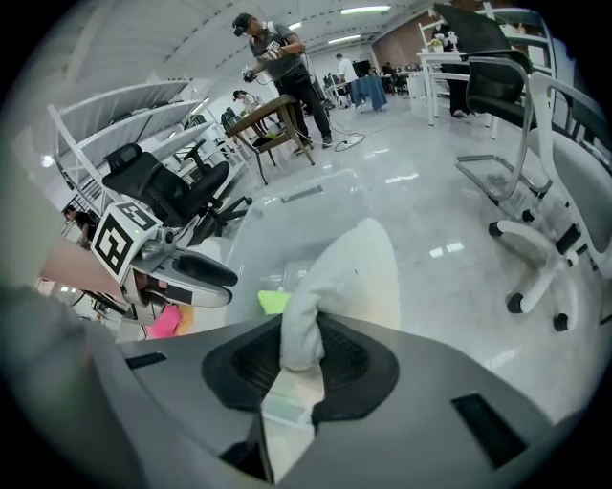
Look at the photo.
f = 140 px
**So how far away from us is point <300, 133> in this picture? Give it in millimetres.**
1492 mm.

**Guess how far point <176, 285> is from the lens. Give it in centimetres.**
13.5 cm.

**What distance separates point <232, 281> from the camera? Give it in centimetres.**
22.0 cm.

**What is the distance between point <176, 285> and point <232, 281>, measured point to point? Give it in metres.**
0.092 m.

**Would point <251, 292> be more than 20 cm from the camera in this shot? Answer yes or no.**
Yes.

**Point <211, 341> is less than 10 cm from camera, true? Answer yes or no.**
Yes.

